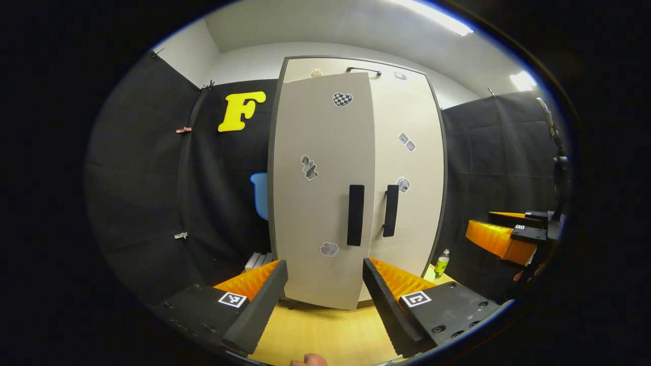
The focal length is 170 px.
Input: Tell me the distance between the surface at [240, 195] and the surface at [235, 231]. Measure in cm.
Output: My estimate is 27.3 centimeters.
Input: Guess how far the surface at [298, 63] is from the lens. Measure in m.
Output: The depth is 0.410 meters.
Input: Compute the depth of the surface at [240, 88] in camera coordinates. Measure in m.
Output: It's 0.854 meters away.
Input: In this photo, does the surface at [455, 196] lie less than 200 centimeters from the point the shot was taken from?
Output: Yes.
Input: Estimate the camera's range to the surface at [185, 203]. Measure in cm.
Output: The depth is 73.7 centimeters.
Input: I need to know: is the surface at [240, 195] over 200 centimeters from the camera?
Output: No.
